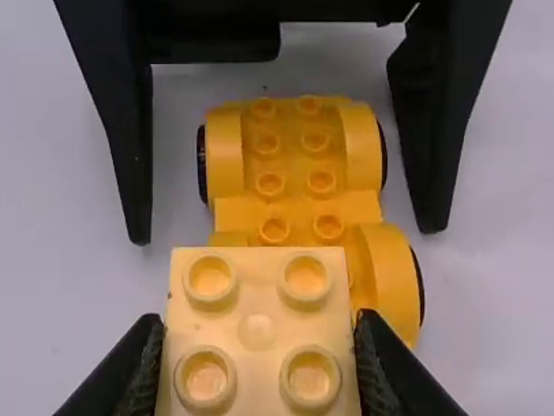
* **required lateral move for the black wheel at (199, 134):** Left
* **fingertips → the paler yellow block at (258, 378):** 11 millimetres
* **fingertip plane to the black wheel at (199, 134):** 91 millimetres
